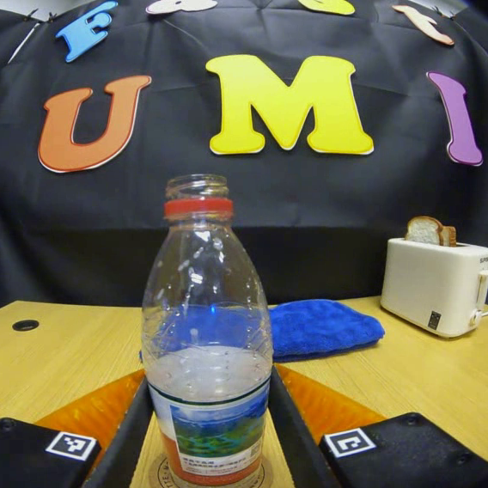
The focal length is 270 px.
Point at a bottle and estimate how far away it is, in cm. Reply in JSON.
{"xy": [205, 354], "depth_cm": 9.7}
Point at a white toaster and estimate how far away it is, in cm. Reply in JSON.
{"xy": [435, 274], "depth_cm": 30.9}
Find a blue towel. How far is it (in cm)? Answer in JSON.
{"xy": [320, 328], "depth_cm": 33.1}
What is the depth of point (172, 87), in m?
0.474
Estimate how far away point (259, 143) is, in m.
0.468
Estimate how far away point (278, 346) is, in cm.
30.7
